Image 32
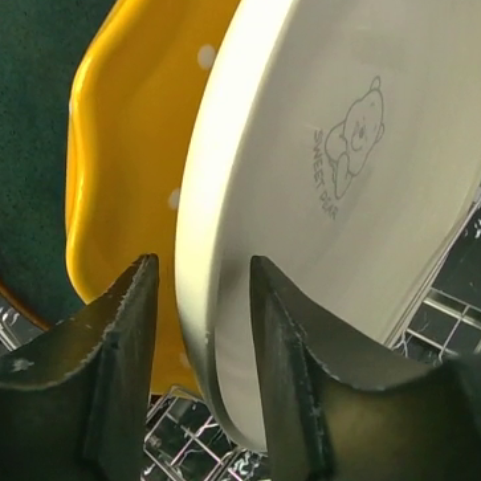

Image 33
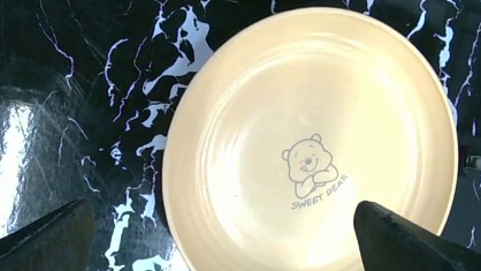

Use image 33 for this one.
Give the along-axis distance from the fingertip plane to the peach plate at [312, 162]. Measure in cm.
10.8 centimetres
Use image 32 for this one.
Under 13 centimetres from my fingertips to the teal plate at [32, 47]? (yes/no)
Yes
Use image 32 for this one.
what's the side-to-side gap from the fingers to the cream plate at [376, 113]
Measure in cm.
6.2 centimetres right
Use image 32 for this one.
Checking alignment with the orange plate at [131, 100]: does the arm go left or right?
Left
